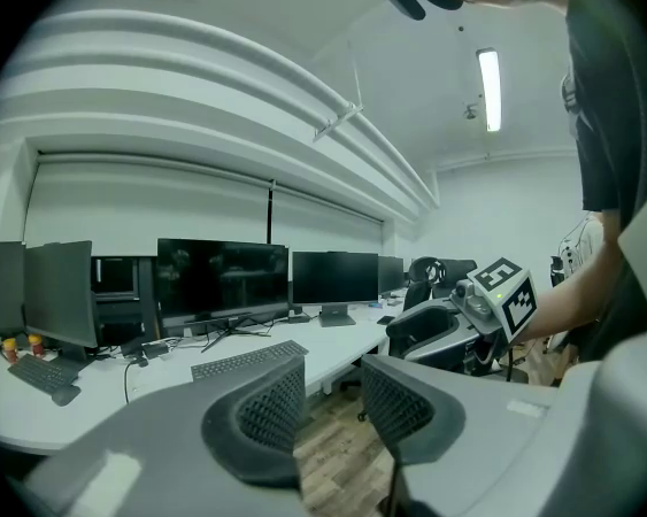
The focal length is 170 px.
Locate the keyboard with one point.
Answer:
(247, 361)

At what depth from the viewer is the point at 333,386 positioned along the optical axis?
1.30 m

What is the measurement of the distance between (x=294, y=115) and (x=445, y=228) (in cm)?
289.3

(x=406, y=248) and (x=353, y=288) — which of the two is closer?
(x=353, y=288)

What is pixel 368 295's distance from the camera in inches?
41.77

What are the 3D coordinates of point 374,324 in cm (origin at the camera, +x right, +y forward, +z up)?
(30.2, 96.9, -39.8)

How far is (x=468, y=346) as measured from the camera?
14.7cm

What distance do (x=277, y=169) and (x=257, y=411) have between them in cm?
138.1

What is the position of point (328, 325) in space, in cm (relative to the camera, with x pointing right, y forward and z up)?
(2.4, 97.4, -39.6)

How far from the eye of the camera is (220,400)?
53 mm

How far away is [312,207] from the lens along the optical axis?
165.4cm

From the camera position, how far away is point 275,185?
1.35m

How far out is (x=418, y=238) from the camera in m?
2.94

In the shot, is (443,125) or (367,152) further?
(443,125)

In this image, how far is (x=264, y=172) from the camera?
1.22m

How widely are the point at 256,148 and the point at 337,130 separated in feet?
1.87

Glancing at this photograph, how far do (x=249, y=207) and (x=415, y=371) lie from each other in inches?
55.28

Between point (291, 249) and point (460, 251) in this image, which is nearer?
point (291, 249)
